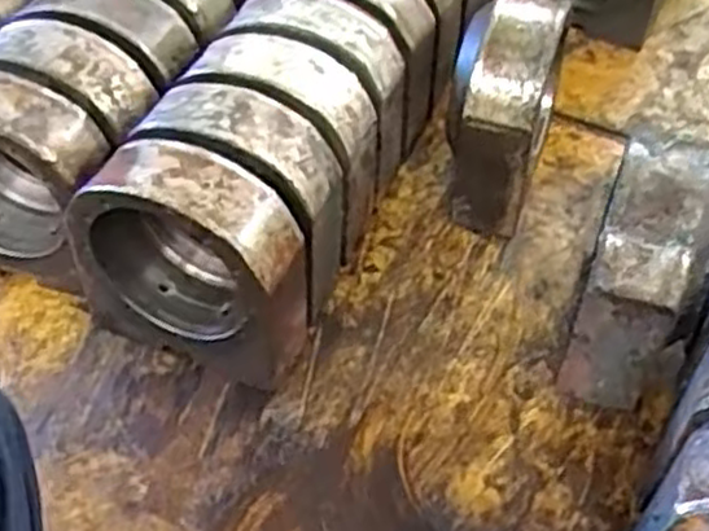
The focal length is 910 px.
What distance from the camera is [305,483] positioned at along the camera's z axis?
859 millimetres

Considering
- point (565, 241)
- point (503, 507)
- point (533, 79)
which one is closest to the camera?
point (503, 507)

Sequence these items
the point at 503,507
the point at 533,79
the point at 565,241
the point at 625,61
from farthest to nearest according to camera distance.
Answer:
the point at 625,61
the point at 565,241
the point at 533,79
the point at 503,507

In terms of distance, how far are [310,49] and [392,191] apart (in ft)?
0.80

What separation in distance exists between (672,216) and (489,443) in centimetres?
27.7

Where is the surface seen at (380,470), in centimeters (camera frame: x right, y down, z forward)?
(2.5, 19.6, 87.0)

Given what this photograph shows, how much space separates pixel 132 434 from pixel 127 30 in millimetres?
408

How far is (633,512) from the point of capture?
84.2cm

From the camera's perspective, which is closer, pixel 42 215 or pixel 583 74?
pixel 42 215

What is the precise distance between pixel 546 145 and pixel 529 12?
0.713 ft

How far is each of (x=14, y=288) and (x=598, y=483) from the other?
63.8 centimetres

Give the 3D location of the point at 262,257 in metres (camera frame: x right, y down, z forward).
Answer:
(-0.081, -0.007, 0.798)

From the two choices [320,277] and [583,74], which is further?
[583,74]

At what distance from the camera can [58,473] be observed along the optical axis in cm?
85.1

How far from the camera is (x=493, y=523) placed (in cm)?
83.8

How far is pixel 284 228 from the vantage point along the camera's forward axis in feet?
2.71

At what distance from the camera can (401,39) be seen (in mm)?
1019

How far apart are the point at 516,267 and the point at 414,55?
269mm

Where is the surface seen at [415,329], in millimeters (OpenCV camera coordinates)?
(65, 69, 978)

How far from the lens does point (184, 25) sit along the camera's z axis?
0.98m

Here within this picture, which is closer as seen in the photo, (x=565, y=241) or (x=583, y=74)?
(x=565, y=241)

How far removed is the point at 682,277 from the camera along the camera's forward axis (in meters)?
0.79

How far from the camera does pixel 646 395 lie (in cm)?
92.1
